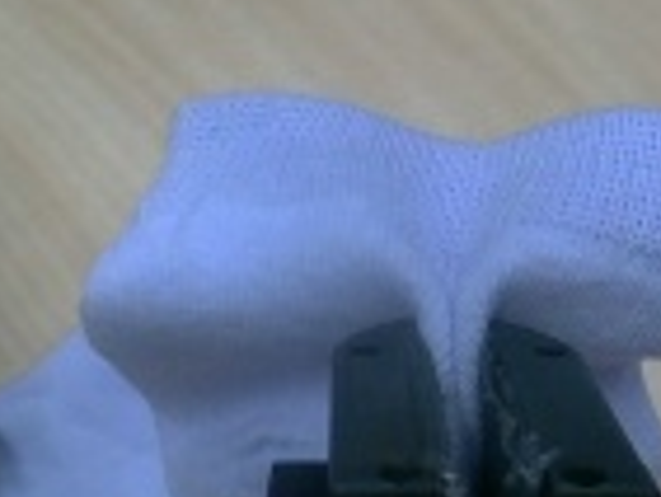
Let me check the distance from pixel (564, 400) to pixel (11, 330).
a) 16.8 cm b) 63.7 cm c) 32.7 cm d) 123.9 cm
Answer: a
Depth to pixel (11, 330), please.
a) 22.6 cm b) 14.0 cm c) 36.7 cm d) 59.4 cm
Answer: a
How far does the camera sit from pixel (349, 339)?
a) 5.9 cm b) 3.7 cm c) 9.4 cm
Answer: c
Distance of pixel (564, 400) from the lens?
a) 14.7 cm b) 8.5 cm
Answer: b
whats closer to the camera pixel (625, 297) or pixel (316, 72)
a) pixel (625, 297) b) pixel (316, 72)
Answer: a
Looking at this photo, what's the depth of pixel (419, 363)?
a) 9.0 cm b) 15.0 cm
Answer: a
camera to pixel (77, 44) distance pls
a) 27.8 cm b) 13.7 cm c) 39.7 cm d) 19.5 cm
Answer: a
